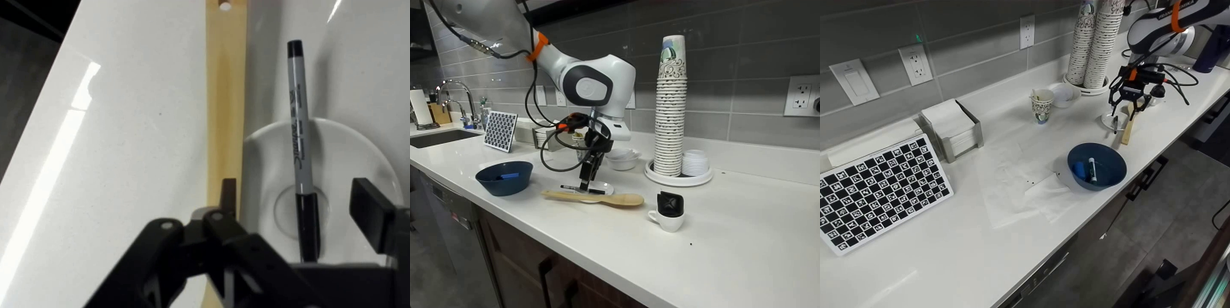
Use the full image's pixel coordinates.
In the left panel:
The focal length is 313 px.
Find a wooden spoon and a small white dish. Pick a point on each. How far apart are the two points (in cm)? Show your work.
Wooden spoon: at (225, 106), depth ≈ 18.0 cm
Small white dish: at (360, 149), depth ≈ 19.4 cm
Difference across the image ≈ 8.7 cm
Depth difference = 19.4 - 18.0 = 1.4 cm
Total distance = sqrt(difference across the image^2 + depth difference^2) = sqrt(8.7^2 + 1.4^2) = 8.8 cm
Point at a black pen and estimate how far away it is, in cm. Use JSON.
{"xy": [300, 140], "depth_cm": 18.3}
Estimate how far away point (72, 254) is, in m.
0.210
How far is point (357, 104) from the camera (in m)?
0.206
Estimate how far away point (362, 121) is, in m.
0.206
